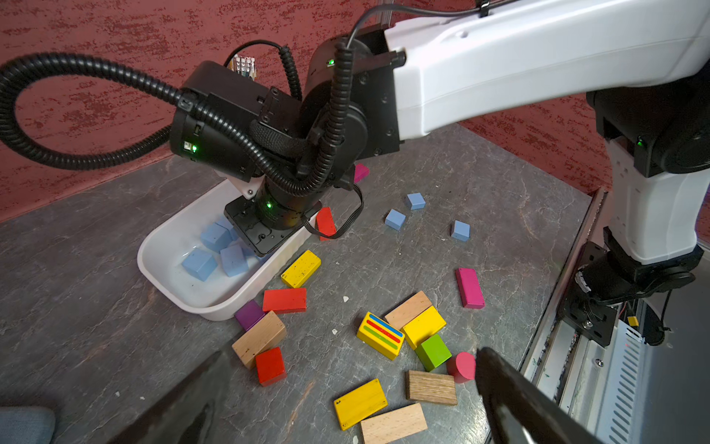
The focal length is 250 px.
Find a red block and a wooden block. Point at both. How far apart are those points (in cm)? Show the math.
Red block: at (270, 361), depth ≈ 29.9 cm
Wooden block: at (430, 387), depth ≈ 31.0 cm
Gap across the image ≈ 19.9 cm
Depth gap = 31.0 − 29.9 = 1.1 cm
Total distance = √(gap across the image² + depth gap²) = √(19.9² + 1.1²) = 19.9 cm
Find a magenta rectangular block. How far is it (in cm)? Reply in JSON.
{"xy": [469, 289], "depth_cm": 39.7}
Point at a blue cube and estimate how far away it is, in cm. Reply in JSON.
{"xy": [198, 264], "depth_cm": 36.1}
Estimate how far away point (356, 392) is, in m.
0.301
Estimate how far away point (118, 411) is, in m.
0.280
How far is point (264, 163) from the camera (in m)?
0.179
